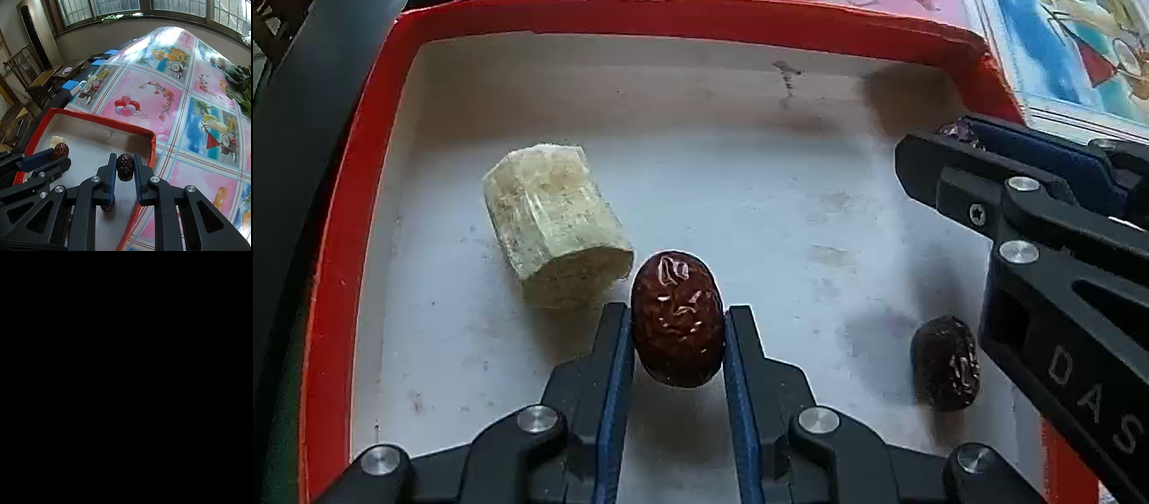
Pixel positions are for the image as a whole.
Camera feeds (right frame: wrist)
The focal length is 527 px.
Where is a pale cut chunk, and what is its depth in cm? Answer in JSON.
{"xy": [557, 226], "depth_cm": 12.0}
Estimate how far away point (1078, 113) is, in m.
0.184
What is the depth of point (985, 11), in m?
0.208
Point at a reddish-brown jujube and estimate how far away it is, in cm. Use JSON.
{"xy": [677, 331], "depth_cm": 11.1}
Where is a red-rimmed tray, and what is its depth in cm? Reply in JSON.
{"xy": [343, 221], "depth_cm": 12.1}
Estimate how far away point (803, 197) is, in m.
0.158
